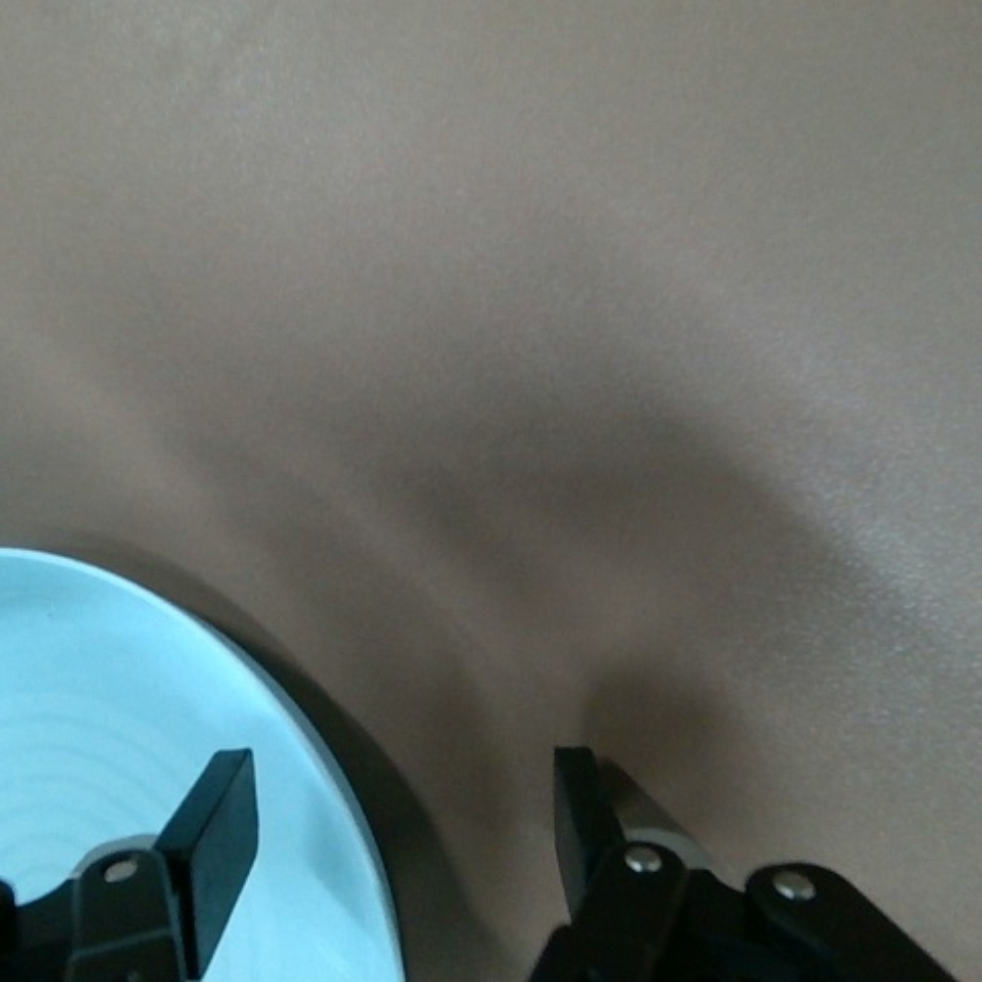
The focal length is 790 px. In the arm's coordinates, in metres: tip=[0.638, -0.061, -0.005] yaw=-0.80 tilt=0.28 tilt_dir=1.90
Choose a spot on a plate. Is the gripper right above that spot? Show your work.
Plate: at (11, 710)
Where the gripper would land: (403, 782)
Error right in the picture ≈ -0.094 m
Error up in the picture ≈ 0.011 m
Picture right, in the arm's axes = (cos(yaw), sin(yaw)) = (cos(-0.80), sin(-0.80)) = (0.697, -0.717)
Picture up, in the arm's axes = (-sin(yaw), cos(yaw)) = (0.717, 0.697)
Move = error right * picture right + error up * picture up = -0.094 * (0.697, -0.717) + 0.011 * (0.717, 0.697) = (-0.058, 0.075) m
New position = tip + move = (0.638, -0.061) + (-0.058, 0.075) = (0.580, 0.014) m
Distance to move = sqrt((-0.058)^2 + 0.075^2) = 0.095 m
Lined up (within 0.02 m)? 0.095 >= 0.02, so no
